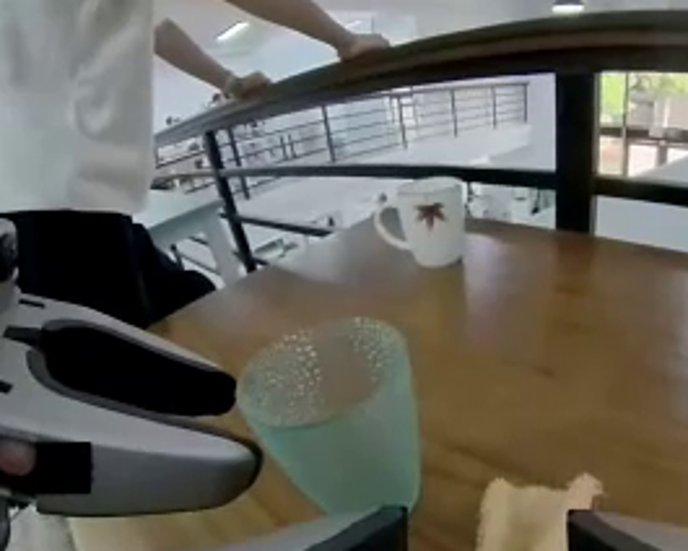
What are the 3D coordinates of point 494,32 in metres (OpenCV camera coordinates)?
(0.197, -0.369, 0.514)

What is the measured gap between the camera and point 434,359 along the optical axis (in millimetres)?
306

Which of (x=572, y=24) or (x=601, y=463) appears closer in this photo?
(x=601, y=463)

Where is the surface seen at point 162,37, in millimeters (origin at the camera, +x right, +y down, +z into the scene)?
(-489, -589, 964)

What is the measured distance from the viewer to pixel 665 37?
32.6 centimetres

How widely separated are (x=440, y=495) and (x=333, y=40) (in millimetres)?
769

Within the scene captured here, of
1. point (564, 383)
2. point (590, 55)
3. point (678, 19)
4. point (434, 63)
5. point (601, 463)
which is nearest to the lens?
point (601, 463)

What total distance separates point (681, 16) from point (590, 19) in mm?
118

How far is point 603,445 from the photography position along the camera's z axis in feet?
0.59

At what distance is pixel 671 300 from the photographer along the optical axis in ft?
0.90

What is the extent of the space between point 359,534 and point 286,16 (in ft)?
2.53

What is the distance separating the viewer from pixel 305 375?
19.9 cm

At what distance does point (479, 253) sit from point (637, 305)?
0.697 ft

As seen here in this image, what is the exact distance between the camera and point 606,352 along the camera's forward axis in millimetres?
248

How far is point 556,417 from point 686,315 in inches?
6.84

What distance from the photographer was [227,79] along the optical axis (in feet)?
3.68

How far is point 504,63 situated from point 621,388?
506 millimetres

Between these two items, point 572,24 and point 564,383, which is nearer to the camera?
point 564,383

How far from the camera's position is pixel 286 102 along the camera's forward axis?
1.01m

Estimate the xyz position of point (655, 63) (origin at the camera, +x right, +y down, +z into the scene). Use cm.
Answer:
(35.6, -28.0, 35.5)

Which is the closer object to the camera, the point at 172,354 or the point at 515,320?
the point at 172,354

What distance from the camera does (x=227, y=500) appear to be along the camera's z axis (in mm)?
122

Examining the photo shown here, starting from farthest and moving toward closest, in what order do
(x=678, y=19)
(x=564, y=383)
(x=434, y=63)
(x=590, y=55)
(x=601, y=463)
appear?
(x=434, y=63), (x=590, y=55), (x=678, y=19), (x=564, y=383), (x=601, y=463)
